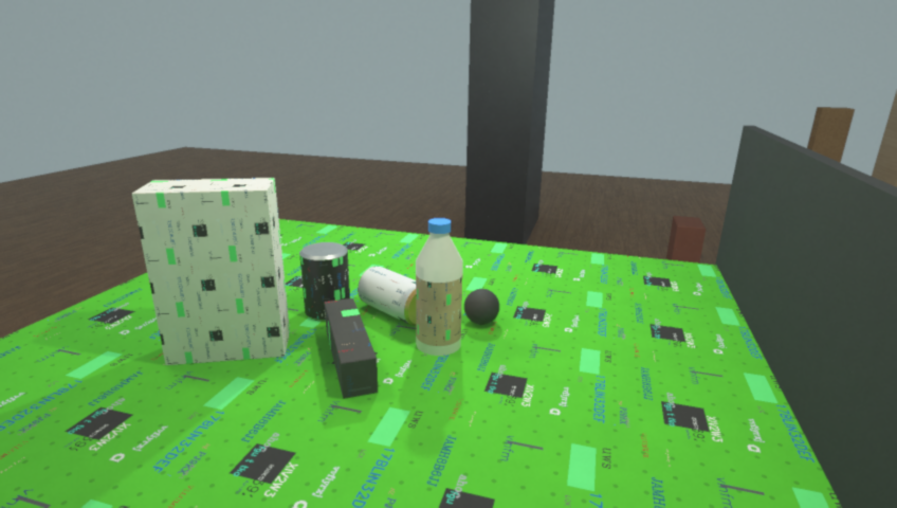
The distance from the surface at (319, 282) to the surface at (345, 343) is 167 mm.
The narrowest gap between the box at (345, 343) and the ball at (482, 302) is 165 mm.
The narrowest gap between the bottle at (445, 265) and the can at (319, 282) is 139 mm.
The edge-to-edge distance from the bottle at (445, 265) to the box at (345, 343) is 76 mm.
